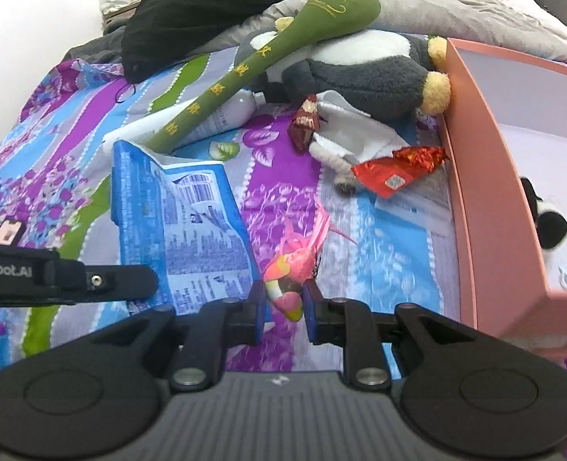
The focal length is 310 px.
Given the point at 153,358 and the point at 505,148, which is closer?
the point at 153,358

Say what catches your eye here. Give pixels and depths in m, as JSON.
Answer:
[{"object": "pink box", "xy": [482, 188], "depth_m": 0.206}, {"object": "white cloth doll", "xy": [352, 138], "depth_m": 0.347}, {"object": "green plush spoon", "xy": [260, 71], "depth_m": 0.349}, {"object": "small pink feathered bird toy", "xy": [298, 263], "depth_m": 0.163}, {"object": "black garment", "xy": [214, 0], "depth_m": 0.482}]

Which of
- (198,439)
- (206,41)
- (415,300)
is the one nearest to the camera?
(198,439)

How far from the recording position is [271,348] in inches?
8.90

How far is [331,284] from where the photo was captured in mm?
253

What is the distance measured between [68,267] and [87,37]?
6.522 feet

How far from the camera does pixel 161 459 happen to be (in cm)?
3.9

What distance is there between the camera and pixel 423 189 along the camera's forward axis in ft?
0.939

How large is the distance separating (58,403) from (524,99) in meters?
0.511

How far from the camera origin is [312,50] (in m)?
0.354

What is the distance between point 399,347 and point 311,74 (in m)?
0.351

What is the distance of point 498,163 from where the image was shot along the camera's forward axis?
175 millimetres

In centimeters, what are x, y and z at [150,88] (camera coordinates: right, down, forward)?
(-25.7, -27.1, 51.6)

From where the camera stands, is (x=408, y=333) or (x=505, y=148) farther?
(x=505, y=148)

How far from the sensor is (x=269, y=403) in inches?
2.19

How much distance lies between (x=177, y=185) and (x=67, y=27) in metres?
1.812

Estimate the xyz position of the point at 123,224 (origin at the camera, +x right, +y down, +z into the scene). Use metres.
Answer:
(-0.096, -0.003, 0.171)

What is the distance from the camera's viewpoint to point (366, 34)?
13.08 inches
